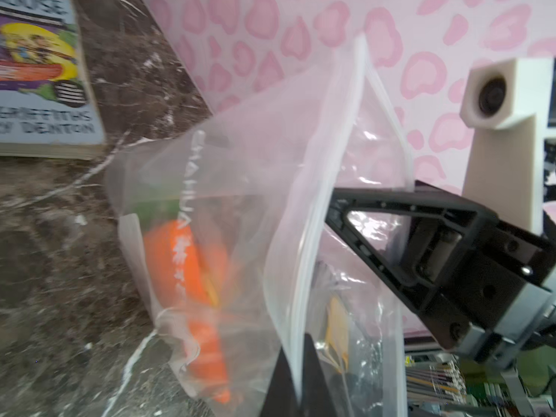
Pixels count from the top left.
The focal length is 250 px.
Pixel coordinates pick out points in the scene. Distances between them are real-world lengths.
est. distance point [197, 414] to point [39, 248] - 242 millimetres
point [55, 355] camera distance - 242 millimetres
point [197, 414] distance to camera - 314 millimetres
